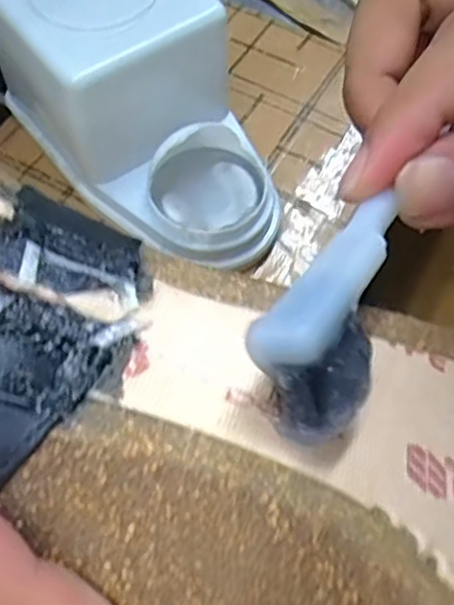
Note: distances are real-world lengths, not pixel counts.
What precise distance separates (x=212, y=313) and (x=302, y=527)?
47 millimetres

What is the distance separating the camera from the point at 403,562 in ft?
0.357

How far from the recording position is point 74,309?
125mm

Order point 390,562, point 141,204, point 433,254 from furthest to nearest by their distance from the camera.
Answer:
1. point 433,254
2. point 141,204
3. point 390,562

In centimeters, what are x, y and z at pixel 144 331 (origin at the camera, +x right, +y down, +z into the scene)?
(-1.6, 0.5, 12.7)

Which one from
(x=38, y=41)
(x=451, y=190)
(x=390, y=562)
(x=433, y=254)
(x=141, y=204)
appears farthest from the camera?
(x=433, y=254)

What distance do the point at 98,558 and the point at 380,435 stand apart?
54 mm

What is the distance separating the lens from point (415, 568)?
109 mm

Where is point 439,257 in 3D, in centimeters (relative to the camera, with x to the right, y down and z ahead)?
(42.3, -8.9, 130.1)

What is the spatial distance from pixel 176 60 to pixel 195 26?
20 mm

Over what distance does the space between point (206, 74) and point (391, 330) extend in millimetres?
257

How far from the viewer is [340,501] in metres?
0.114

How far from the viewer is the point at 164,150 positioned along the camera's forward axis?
0.346 metres

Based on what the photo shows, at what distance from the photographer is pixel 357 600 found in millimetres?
106

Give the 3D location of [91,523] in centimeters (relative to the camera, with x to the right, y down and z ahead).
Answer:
(-2.2, 3.6, 11.2)

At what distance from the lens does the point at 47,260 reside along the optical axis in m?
0.129

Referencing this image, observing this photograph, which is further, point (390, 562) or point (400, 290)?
point (400, 290)

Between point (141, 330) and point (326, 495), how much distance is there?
45mm

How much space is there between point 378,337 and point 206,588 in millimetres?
63

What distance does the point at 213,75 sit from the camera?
36.5 centimetres

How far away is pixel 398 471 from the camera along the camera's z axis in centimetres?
12.2

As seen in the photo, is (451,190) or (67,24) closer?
(451,190)

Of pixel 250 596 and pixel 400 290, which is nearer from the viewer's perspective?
pixel 250 596
